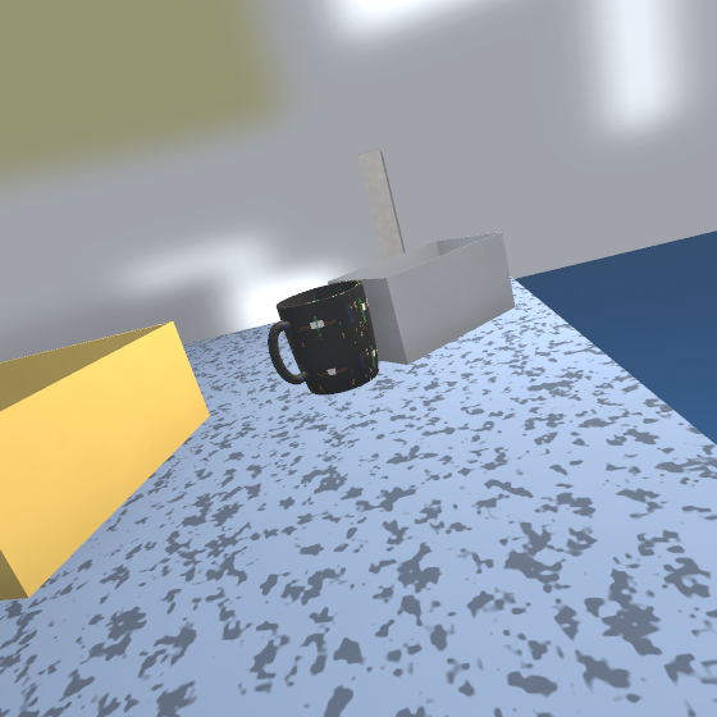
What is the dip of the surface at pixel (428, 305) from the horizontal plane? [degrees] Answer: 90
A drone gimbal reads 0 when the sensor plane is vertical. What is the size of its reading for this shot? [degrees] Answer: 17
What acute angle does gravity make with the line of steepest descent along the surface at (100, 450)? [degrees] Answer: 0
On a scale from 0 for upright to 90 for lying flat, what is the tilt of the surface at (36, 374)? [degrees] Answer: 0
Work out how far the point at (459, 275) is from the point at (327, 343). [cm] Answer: 18
